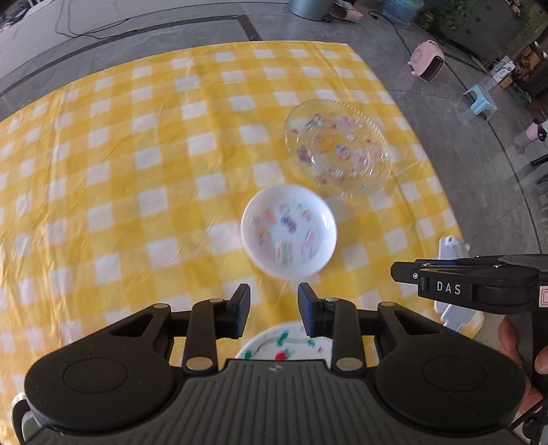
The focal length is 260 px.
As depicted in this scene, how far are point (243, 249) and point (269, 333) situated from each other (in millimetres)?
88

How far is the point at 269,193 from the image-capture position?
0.267m

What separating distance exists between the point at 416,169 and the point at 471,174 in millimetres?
1057

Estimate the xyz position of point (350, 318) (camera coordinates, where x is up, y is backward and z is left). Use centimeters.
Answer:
(-3.3, -8.7, -2.8)

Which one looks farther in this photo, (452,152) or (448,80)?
(448,80)

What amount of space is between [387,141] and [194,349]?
379 millimetres

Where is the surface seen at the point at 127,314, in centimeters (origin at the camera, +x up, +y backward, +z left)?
(-8.5, -21.2, 14.5)

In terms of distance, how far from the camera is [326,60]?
14.87 inches

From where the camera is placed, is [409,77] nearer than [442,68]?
Yes

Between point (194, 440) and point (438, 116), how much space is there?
153.1 cm

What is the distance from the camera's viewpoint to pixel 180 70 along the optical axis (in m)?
0.309

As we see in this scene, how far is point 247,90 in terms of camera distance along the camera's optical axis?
31.8 centimetres

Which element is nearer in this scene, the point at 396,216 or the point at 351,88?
the point at 396,216

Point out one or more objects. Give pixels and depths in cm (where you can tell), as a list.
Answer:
- small white bowl [289, 230]: 26.9 cm
- yellow checked tablecloth [120, 171]: 25.0 cm
- blue stool [481, 99]
- pink box [428, 60]: 101.7 cm
- clear glass plate [337, 147]

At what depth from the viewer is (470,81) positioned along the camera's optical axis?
1.457 meters

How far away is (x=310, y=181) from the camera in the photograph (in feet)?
0.965

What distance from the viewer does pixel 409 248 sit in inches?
11.73

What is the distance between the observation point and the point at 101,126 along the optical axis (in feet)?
0.852
